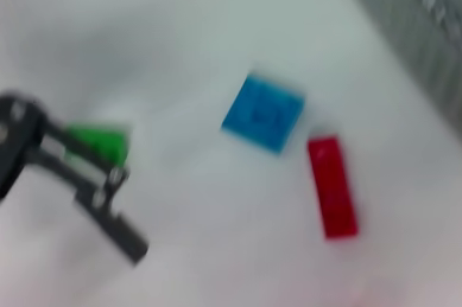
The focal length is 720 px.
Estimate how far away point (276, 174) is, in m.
0.357
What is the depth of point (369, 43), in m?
0.375
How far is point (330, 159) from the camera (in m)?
0.346
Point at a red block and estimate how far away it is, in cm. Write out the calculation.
Position in the image: (335, 199)
Endpoints: (323, 138), (343, 238)
Size in pixels = √((343 - 323)² + (238 - 138)²) = 102 px
Real size ≈ 4.7 cm
Distance from the camera = focal length · real size / size in pixels = 720 · 4.7 / 102 = 33.2 cm
